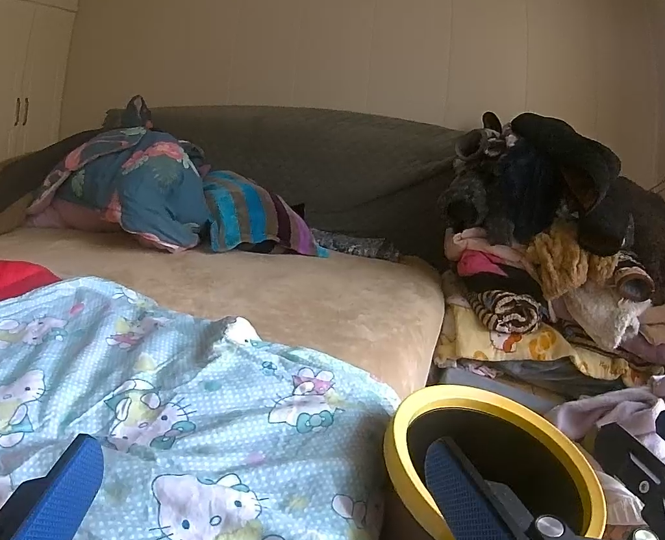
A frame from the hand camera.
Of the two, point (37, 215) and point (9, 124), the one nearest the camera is point (37, 215).
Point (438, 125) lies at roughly 1.8 meters from the camera.
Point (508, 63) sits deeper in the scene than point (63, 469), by 1.6 meters.
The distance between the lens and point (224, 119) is 1.9 meters.
